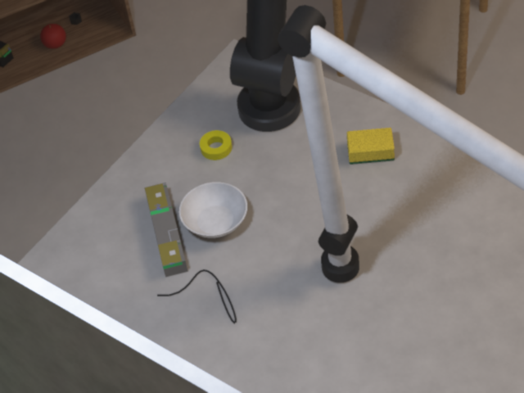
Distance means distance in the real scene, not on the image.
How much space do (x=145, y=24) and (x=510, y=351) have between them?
231.3cm

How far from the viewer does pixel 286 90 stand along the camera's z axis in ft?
7.774

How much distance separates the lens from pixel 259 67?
7.642 ft

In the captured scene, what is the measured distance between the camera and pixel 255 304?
216.9 centimetres

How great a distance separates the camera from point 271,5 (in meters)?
2.268

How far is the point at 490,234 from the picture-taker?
7.283 feet

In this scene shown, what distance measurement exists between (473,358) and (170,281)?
567mm

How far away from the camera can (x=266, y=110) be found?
2.421 m

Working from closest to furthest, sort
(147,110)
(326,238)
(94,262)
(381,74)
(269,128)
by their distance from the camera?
(381,74) < (326,238) < (94,262) < (269,128) < (147,110)

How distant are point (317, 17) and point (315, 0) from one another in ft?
7.637

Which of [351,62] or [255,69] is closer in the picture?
[351,62]

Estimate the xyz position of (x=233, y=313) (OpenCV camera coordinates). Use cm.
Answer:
(-5.1, 20.9, 215.8)

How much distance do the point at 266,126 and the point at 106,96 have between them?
1.536 meters

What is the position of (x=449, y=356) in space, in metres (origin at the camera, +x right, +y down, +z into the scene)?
(0.320, 0.274, 2.064)

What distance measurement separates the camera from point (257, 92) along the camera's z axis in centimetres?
238.7

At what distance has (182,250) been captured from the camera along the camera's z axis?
87.32 inches

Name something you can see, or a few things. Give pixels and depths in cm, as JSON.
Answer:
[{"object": "bowl", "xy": [213, 210], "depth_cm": 231.3}]

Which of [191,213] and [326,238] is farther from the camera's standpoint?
[191,213]
